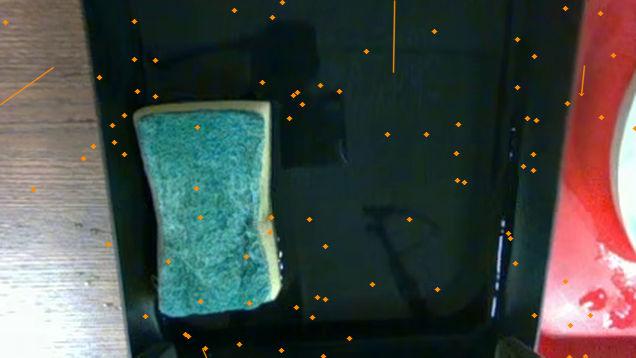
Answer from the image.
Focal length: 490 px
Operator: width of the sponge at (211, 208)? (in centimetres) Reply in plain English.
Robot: Approximately 5.0 centimetres.
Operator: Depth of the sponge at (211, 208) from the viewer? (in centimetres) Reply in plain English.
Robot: Estimated at 20.5 centimetres.
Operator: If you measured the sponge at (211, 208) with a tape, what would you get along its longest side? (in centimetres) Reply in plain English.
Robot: That's around 9.4 centimetres.
